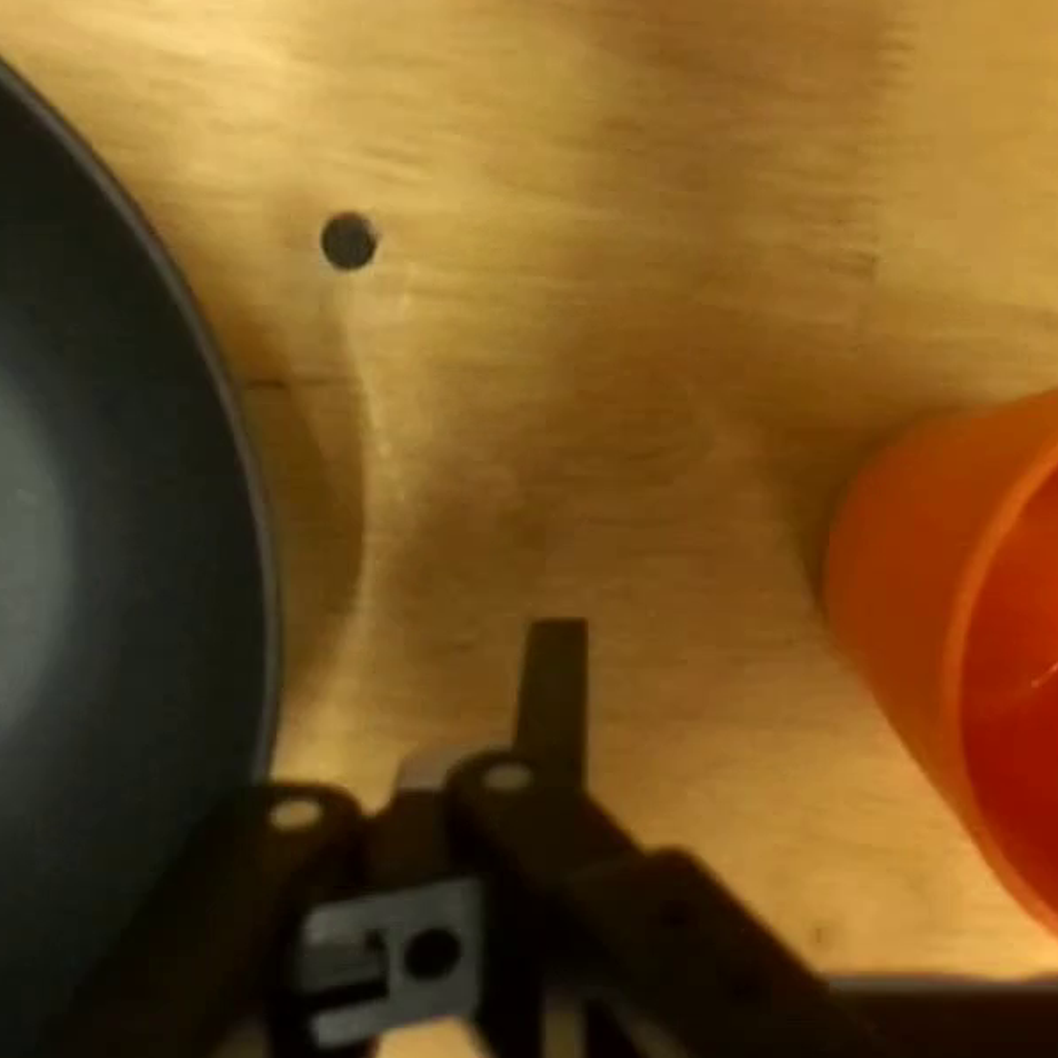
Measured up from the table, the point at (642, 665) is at 0.0 cm.
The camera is 22.2 cm above the table.
